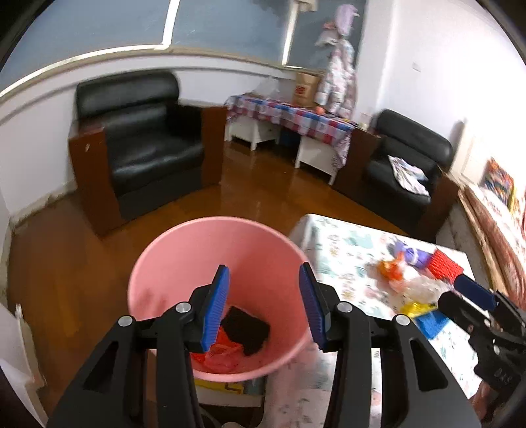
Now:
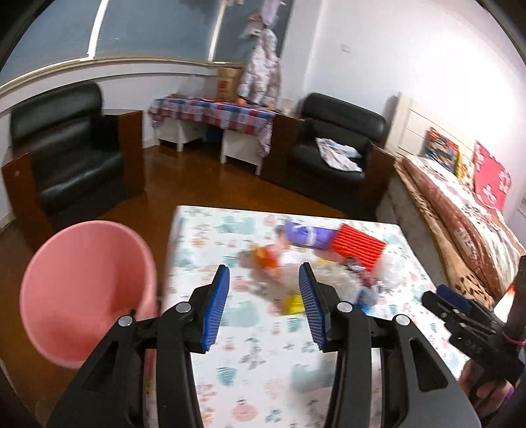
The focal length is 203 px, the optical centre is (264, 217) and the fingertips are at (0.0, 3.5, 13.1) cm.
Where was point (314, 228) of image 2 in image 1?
[417, 250]
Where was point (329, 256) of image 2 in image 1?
[425, 274]
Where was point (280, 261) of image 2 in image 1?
[405, 275]
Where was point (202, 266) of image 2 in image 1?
[340, 274]
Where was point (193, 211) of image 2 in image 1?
[323, 221]
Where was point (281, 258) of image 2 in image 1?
[404, 273]
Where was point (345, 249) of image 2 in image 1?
[436, 269]
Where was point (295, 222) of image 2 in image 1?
[403, 242]
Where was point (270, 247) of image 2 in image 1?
[395, 262]
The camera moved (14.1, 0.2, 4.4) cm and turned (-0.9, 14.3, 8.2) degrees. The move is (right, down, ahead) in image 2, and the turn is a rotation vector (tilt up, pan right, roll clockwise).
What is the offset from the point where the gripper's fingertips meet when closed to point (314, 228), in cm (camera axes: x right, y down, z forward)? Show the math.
Match in image 1: (417, 250)
Lens distortion: too large to triangulate
Depth by eye ≈ 34.7 cm
Right of the camera ≈ 8.7 cm
Down from the camera ≈ 2.1 cm
Offset = (right, down, depth) - fingertips = (8.7, 2.1, 34.7) - (0.0, 3.5, 13.1) = (8.7, -1.4, 21.6) cm
Would closing now pinch that exact spot? no
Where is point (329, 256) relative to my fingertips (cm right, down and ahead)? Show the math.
Match in image 1: (425, 274)
Lens distortion: too large to triangulate
Depth by eye ≈ 34.0 cm
Right of the camera ≈ 11.6 cm
Down from the camera ≈ 6.9 cm
Offset = (right, down, depth) - fingertips = (11.6, 6.9, 34.0) - (0.0, 3.5, 13.1) = (11.6, 3.4, 20.9) cm
Would closing now pinch that exact spot? no
